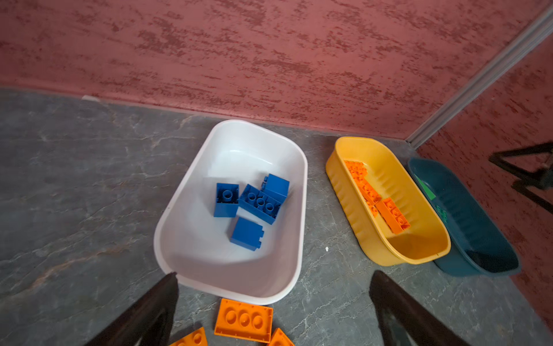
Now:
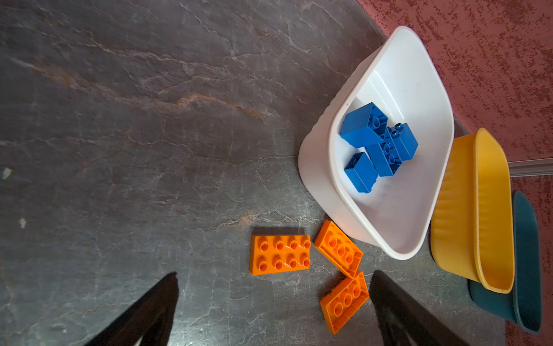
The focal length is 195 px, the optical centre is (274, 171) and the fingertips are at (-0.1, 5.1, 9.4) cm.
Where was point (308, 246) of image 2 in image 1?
[199, 339]
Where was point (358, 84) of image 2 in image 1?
[181, 182]
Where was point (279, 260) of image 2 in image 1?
out of view
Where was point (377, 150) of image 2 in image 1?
[250, 209]
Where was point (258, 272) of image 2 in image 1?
out of view
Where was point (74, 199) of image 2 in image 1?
out of view
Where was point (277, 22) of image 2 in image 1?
[129, 169]
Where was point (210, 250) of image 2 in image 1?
out of view
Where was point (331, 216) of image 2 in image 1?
[221, 294]
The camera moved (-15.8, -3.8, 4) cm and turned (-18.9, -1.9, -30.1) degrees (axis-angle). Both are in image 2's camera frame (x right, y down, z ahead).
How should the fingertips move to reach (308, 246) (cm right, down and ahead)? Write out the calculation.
In image 1: (199, 339)
Lens distortion: small
Corrected for the turn = (199, 339) rotated by (18.9, 1.9, 30.1) degrees = (170, 205)
Parallax in x = 170 - 308 = -138 px
Pixels from centre = 170 - 274 = -104 px
Depth = (focal length × move right - pixels from centre × move ahead) / parallax = (195 × (-15.8) - (-104) × 4) / (-138) = (-3081 - (-416)) / (-138) = -2665 / (-138) = 19.3 cm
Right of the camera ≈ 3.3 cm
Down from the camera ≈ 6.9 cm
Offset = (right, down, depth) - fingertips = (3.3, 6.9, 19.3) - (-0.1, 5.1, 9.4) = (3.4, 1.8, 9.9) cm
Between the fingers? no
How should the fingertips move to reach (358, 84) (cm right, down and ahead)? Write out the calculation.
In image 1: (181, 182)
Lens distortion: small
Corrected for the turn = (181, 182) rotated by (18.9, 1.9, 30.1) degrees = (206, 69)
Parallax in x = 206 - 358 = -152 px
Pixels from centre = 206 - 274 = -68 px
Depth = (focal length × move right - pixels from centre × move ahead) / parallax = (195 × (-15.8) - (-68) × 4) / (-152) = (-3081 - (-272)) / (-152) = -2809 / (-152) = 18.5 cm
Right of the camera ≈ 8.0 cm
Down from the camera ≈ -7.8 cm
Offset = (right, down, depth) - fingertips = (8.0, -7.8, 18.5) - (-0.1, 5.1, 9.4) = (8.1, -12.9, 9.1) cm
Between the fingers? no
